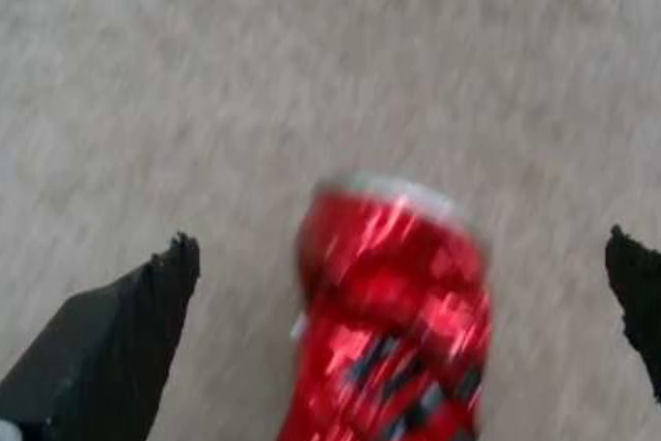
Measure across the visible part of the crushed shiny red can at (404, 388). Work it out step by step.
True span ~ 4.6 cm
Edges: (295, 377), (480, 396)
Span in the image = sqrt((480 - 295)**2 + (396 - 377)**2) = 186 px
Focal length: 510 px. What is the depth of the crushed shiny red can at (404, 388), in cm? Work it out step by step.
Distance from the camera = focal length * true span / span in the image = 510 * 4.6 / 186 = 12.6 cm
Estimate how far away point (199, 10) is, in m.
0.214
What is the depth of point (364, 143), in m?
0.198
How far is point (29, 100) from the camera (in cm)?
18.2
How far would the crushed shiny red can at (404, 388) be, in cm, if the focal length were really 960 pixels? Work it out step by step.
Distance from the camera = focal length * true span / span in the image = 960 * 4.6 / 186 = 23.7 cm
